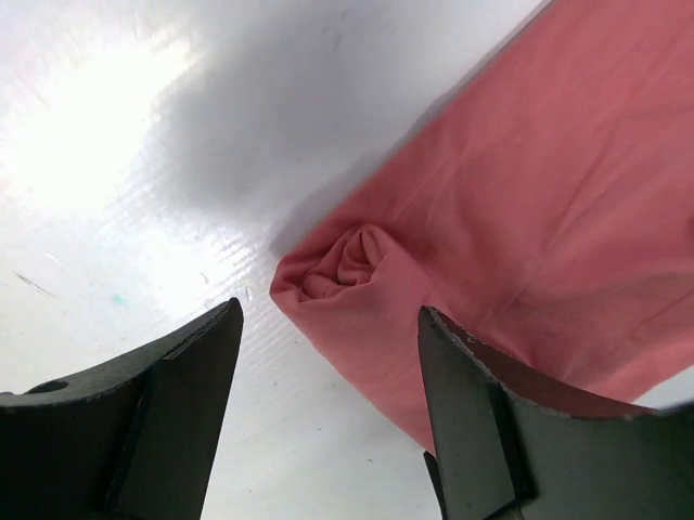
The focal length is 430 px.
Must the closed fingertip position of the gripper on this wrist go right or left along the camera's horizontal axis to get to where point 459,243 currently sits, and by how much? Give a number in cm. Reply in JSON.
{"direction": "right", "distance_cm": 6.3}

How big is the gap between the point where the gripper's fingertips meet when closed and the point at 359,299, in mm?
26

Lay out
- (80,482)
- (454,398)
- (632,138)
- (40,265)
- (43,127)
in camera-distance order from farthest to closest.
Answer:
1. (632,138)
2. (40,265)
3. (43,127)
4. (454,398)
5. (80,482)

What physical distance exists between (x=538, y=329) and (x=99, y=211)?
0.790 feet

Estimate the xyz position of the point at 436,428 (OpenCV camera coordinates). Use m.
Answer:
(0.026, 0.047, 0.120)

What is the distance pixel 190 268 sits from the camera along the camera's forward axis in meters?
0.19

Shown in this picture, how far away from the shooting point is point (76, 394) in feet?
0.22

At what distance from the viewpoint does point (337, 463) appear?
28.0 cm

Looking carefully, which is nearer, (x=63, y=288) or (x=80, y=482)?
(x=80, y=482)

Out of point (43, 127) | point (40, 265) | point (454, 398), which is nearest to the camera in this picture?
point (454, 398)

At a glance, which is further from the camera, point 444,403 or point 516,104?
point 516,104

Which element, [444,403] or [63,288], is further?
[63,288]

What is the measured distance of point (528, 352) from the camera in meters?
0.26

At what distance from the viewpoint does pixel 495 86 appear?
18.5 centimetres

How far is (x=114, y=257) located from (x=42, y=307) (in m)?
0.04

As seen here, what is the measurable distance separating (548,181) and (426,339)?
12.3 centimetres

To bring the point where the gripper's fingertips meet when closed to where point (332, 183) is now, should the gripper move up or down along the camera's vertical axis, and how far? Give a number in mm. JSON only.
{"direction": "up", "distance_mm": 53}

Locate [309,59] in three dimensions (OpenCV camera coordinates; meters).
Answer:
(-0.014, -0.080, 0.166)

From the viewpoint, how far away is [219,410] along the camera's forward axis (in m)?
0.13

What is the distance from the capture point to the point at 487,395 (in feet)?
0.25

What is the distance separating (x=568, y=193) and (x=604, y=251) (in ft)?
0.16

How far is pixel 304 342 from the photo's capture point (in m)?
0.23

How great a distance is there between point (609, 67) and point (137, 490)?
231mm

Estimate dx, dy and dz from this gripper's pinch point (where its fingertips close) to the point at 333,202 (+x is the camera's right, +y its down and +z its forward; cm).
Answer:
(0.0, -4.6, 4.6)

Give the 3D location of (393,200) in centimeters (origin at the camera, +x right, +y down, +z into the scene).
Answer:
(2.2, -2.9, 19.7)

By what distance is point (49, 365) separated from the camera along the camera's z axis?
200 mm

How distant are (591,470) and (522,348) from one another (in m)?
0.22
